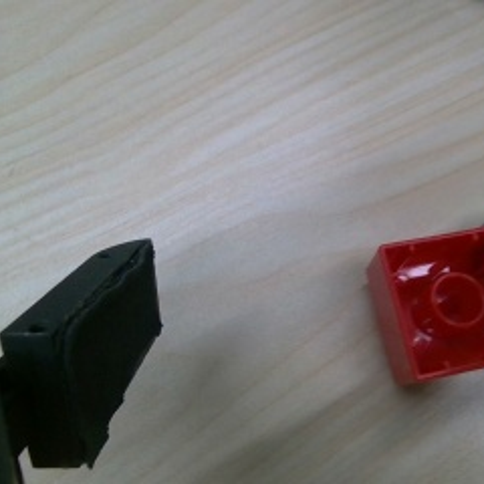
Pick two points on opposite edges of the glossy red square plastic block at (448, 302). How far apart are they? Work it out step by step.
Actual span ≈ 3.1 cm
Edges: (434, 237), (464, 369)
Span in the image = √((464 - 434)² + (369 - 237)²) = 135 px
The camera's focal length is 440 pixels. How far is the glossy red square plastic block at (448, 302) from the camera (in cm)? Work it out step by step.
Depth = focal length · actual span / span in the image = 440 · 3.1 / 135 = 10.1 cm
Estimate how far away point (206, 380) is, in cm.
11.6
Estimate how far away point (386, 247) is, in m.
0.103
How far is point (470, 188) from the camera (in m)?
0.136
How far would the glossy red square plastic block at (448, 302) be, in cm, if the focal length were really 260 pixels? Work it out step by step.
Depth = focal length · actual span / span in the image = 260 · 3.1 / 135 = 6.0 cm
